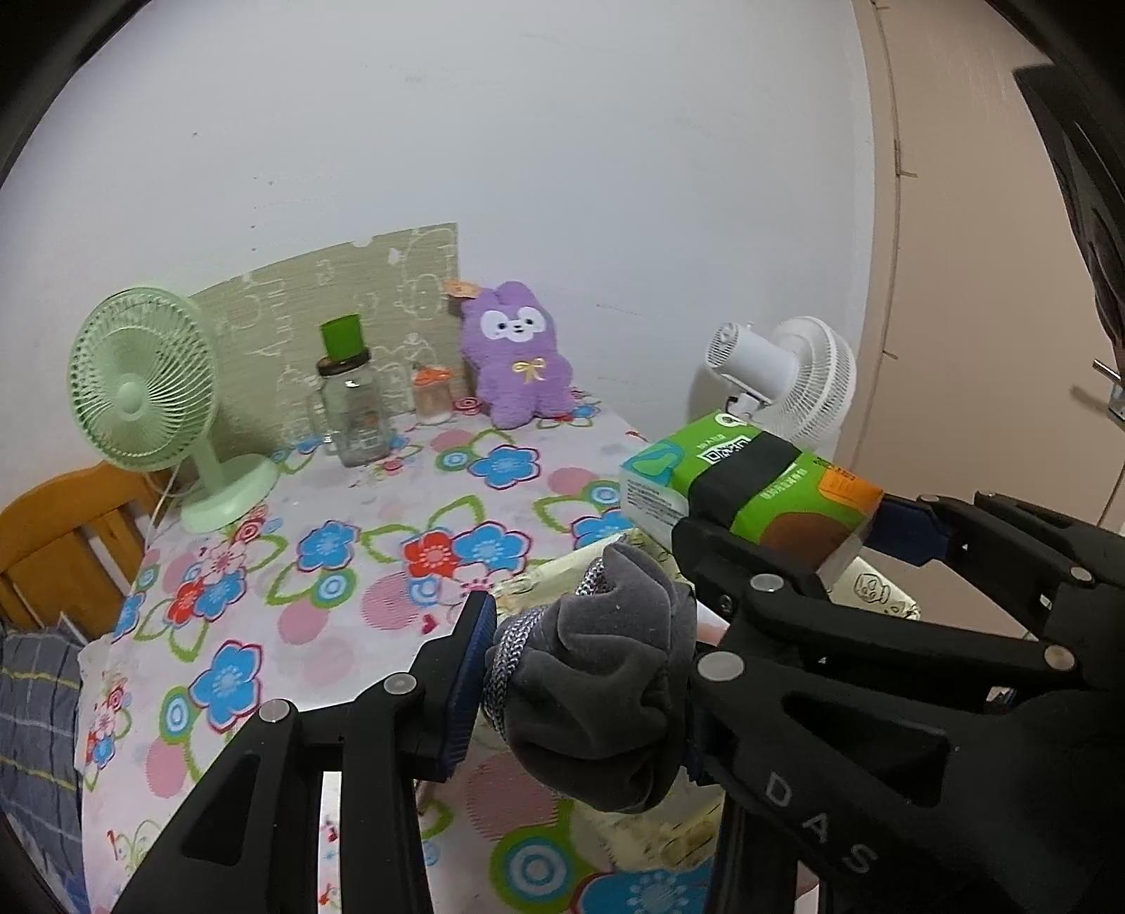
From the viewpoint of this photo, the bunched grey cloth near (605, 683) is 71 millimeters away.
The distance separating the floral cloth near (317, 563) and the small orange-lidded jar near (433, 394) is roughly 291 millimeters.
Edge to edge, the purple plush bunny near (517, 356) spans 134 millimeters.
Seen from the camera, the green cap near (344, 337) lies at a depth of 436 millimeters.
